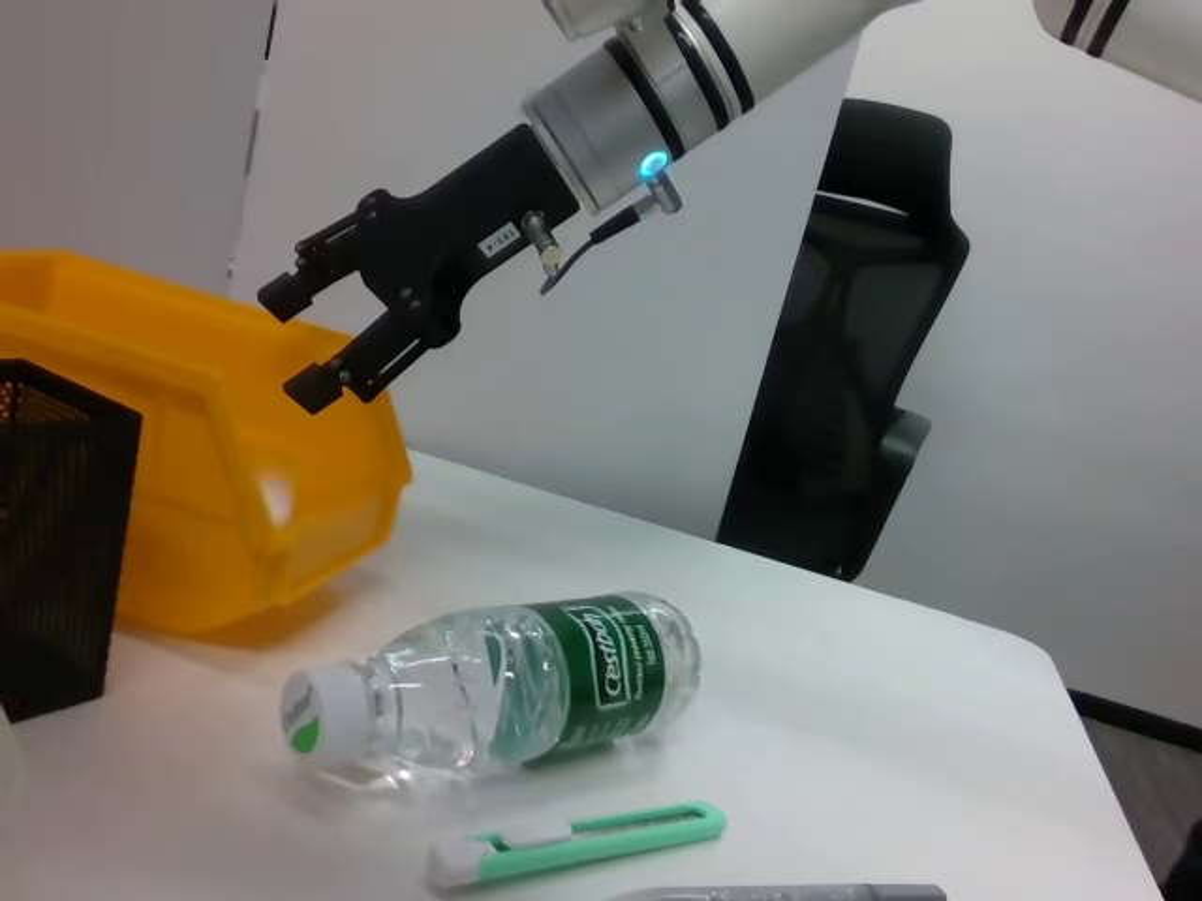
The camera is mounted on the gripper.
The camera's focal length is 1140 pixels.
For a 4.2 cm opening, is the white cap at (323, 704) narrow enough?
Options: Yes | No
Yes
Compared to 9 cm, is the bottle at (491, 689) wider?
Options: Yes | No
No
Estimate how far the white cap at (323, 704) lies from the pen holder at (68, 442) in the physical scene.
Options: 49.7 cm | 11.9 cm | 101.4 cm | 24.3 cm
11.9 cm
What depth does the camera see the white cap at (323, 704) at?
Options: 88.8 cm | 58.0 cm | 37.8 cm
37.8 cm
